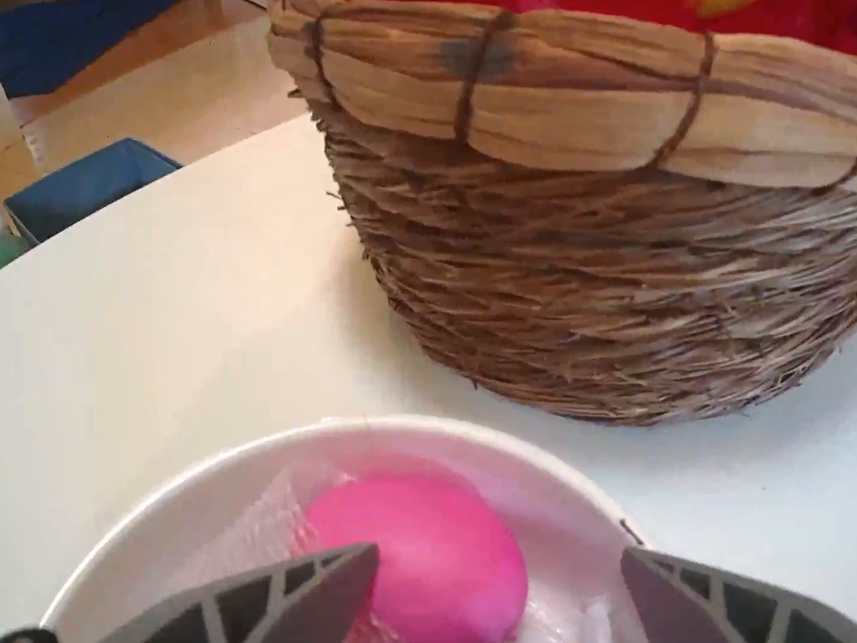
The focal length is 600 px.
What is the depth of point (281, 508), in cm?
13.8
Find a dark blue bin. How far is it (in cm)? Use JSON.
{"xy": [105, 176], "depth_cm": 127.8}
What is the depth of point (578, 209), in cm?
12.9
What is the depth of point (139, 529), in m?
0.125
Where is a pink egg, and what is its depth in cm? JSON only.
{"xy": [451, 567], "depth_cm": 12.2}
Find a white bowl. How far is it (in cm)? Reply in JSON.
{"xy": [572, 533], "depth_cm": 13.6}
